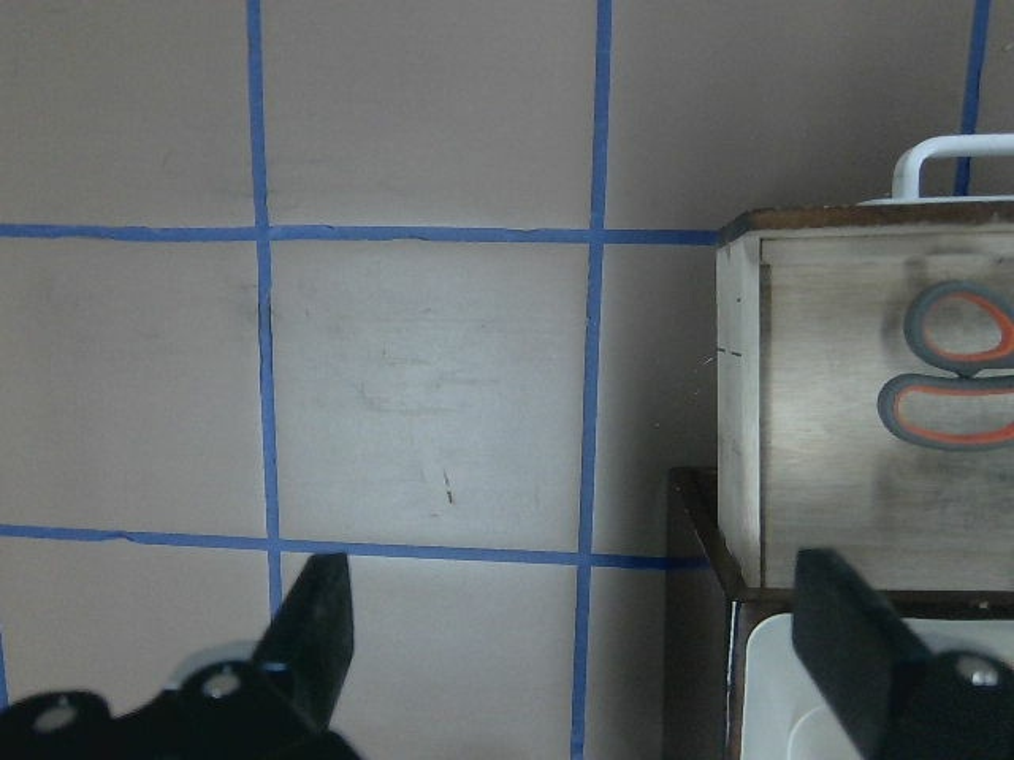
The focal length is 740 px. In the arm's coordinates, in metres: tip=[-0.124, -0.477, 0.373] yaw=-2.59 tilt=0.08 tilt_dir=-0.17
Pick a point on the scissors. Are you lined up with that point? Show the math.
Scissors: at (899, 388)
Going straight down, the gripper lands at: (581, 352)
Error right in the image ≈ 0.168 m
Error up in the image ≈ -0.006 m
Image right, in the arm's axes = (cos(yaw), sin(yaw)) = (cos(-2.59), sin(-2.59)) = (-0.852, -0.524)
Image up, in the arm's axes = (-sin(yaw), cos(yaw)) = (0.524, -0.852)
Move = error right × image right + error up × image up = 0.168 × (-0.852, -0.524) + (-0.006) × (0.524, -0.852) = (-0.146, -0.083) m
New position = tip + move = (-0.124, -0.477) + (-0.146, -0.083) = (-0.270, -0.560) m
Distance to move = √((-0.146)² + (-0.083)²) = 0.168 m
Lined up (within 0.02 m)? 0.168 ≥ 0.02, so no
